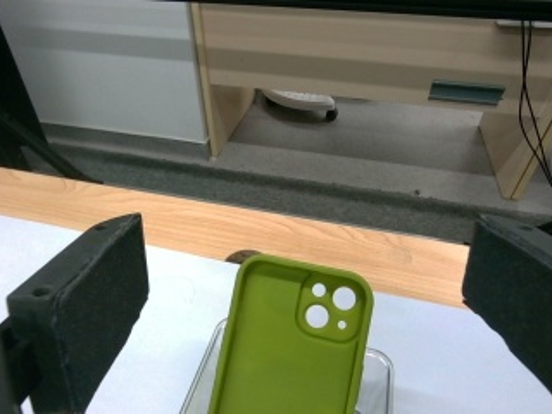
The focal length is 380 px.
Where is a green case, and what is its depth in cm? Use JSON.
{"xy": [292, 359], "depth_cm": 20.6}
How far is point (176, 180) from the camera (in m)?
1.515
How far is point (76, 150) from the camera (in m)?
1.693
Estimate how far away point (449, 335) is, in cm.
29.0
